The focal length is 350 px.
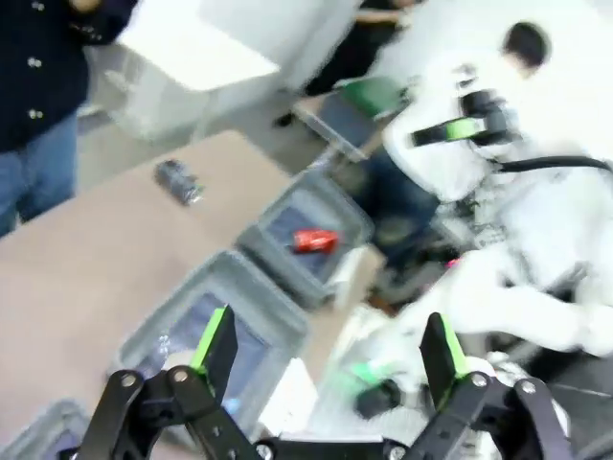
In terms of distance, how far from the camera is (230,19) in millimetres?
1849

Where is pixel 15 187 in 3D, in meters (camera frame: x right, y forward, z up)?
(-0.596, 0.528, 0.098)

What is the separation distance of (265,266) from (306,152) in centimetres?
234.2

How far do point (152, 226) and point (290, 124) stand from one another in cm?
263.0

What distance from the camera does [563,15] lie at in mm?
2018

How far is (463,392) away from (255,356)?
550 mm

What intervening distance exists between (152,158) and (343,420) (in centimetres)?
188.2

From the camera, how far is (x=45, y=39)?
369 millimetres

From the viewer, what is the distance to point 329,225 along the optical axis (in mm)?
903

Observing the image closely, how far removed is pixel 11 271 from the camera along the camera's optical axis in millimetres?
435

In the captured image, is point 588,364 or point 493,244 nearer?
point 493,244

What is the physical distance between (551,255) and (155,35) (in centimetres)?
211.5

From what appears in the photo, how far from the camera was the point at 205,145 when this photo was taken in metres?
0.896

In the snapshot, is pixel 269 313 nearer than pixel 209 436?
No

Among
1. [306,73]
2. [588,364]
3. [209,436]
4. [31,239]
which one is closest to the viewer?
[209,436]

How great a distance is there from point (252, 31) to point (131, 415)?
8.465 ft

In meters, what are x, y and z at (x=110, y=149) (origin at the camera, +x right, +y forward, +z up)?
(-1.202, 1.855, 0.528)

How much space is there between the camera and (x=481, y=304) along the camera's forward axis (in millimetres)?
643

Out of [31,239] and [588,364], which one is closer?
[31,239]

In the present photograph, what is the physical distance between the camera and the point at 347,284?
29.02 inches

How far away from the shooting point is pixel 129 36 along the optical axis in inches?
41.73

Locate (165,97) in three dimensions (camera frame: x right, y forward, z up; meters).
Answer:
(-0.855, 1.872, 0.834)

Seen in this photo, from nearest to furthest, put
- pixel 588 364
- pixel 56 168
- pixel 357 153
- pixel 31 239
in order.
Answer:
pixel 31 239 < pixel 56 168 < pixel 357 153 < pixel 588 364
